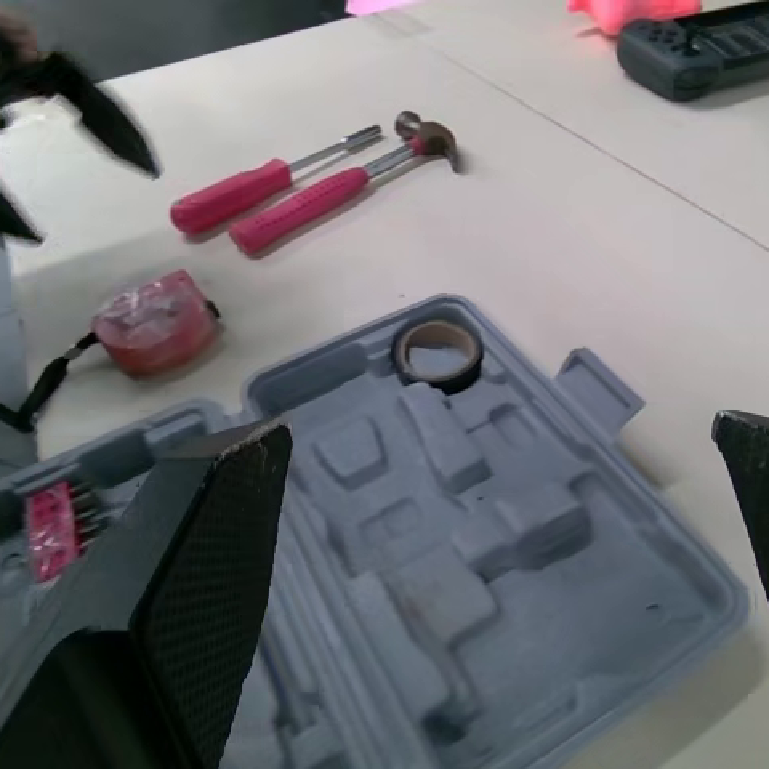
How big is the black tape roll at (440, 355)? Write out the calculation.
Actual span ≈ 4.4 cm
Edge pixels: (393, 344), (480, 365)
Apparent span = √((480 − 393)² + (365 − 344)²) = 89 px
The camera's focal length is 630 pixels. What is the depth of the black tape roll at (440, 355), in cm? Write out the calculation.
Distance from the camera = focal length × actual span ÷ apparent span = 630 × 4.4 ÷ 89 = 31.1 cm
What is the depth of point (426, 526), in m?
0.240
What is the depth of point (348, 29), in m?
0.649
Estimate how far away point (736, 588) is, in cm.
20.3
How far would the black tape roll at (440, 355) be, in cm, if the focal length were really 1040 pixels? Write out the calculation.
Distance from the camera = focal length × actual span ÷ apparent span = 1040 × 4.4 ÷ 89 = 51.4 cm
